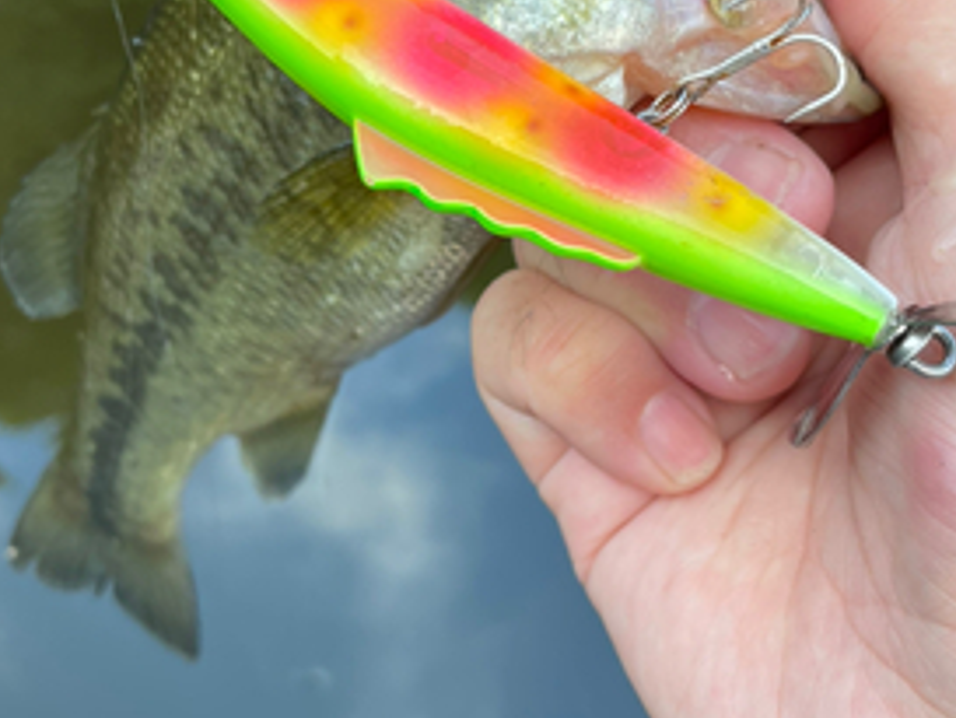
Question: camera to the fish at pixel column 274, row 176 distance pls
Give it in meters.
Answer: About 0.265 m.

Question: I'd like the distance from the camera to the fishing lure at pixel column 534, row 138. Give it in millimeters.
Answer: The camera is 193 mm from the fishing lure at pixel column 534, row 138.

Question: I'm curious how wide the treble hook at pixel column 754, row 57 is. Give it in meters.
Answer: roughly 0.019 m

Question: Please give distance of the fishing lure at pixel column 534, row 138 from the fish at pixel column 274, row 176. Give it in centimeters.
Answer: 8.4 cm or so.

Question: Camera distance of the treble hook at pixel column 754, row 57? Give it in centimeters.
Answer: It's roughly 20.7 cm from the lens.

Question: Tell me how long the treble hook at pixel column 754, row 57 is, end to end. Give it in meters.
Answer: It's 0.028 m long.

